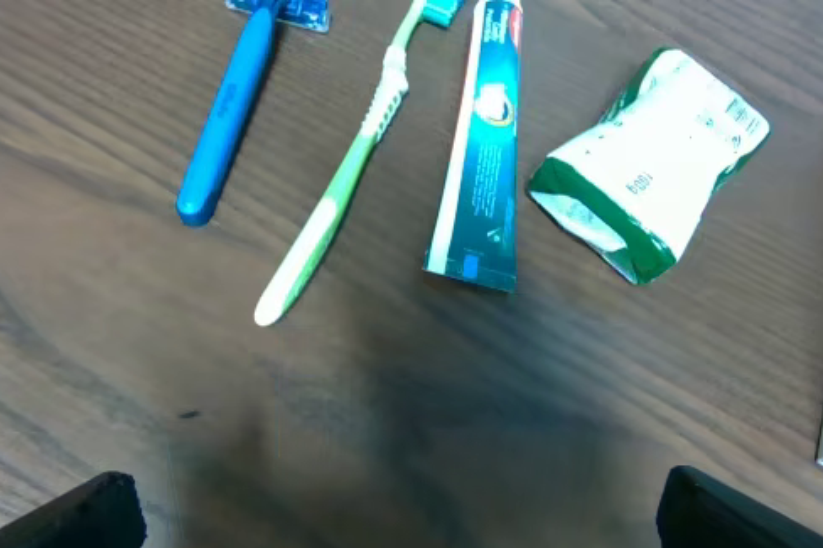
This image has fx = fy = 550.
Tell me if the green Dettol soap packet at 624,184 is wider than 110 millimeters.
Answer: nope
